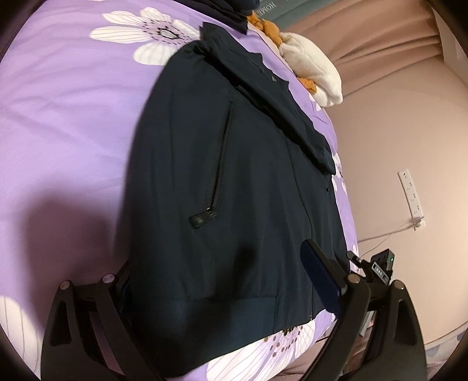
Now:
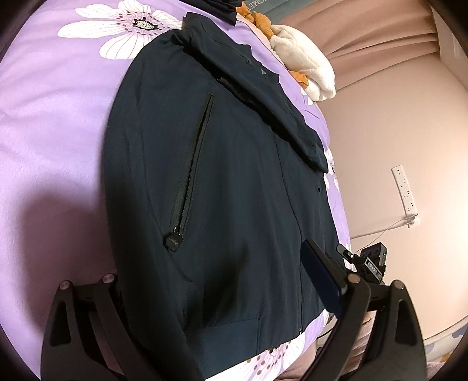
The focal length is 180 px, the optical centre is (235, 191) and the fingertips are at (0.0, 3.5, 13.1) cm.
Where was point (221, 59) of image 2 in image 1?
[238, 68]
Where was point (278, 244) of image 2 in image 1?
[292, 235]
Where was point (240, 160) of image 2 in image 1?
[258, 159]
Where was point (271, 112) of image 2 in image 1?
[283, 117]
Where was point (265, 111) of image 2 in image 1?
[277, 116]
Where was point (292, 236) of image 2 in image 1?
[304, 230]
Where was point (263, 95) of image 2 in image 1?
[275, 101]
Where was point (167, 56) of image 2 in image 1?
[191, 64]
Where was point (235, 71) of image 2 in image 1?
[251, 79]
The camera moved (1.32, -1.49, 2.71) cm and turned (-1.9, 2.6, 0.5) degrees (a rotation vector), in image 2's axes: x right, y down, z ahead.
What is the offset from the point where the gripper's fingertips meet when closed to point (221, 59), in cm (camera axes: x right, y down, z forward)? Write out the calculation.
In image 1: (238, 68)
Lens distortion: too large to triangulate
Depth by eye: about 22.6 cm
Right of the camera: about -2.1 cm
Down from the camera: about -20.6 cm
Offset = (right, down, depth) - fingertips = (-2.1, -20.6, 22.6) - (0.0, 3.5, 13.1) = (-2.1, -24.1, 9.5) cm
If I closed now, would that point be between the fingertips? no
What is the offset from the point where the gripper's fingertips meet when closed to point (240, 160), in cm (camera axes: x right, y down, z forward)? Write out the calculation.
In image 1: (258, 159)
Lens distortion: small
Corrected for the turn = (258, 159) rotated by (1.9, -2.6, -0.5) degrees = (250, 153)
Disparity in x = 250 - 240 = 10 px
Pixels from centre = 250 - 235 = 15 px
Depth = (focal length * move right - pixels from centre * move ahead) / disparity = (180 * 1.32 - 15 * 2.71) / 10 = (237.6 - 40.65) / 10 = 196.95 / 10 = 19.7 cm
Right of the camera = (x - centre x) * depth / focal length = (240 - 235) * 19.7 / 180 = 0.5 cm
Down from the camera = (y - centre y) * depth / focal length = (160 - 191) * 19.7 / 180 = -3.4 cm
Offset = (right, down, depth) - fingertips = (0.5, -3.4, 19.7) - (0.0, 3.5, 13.1) = (0.5, -6.9, 6.6) cm
If I closed now, would that point be between the fingertips? no
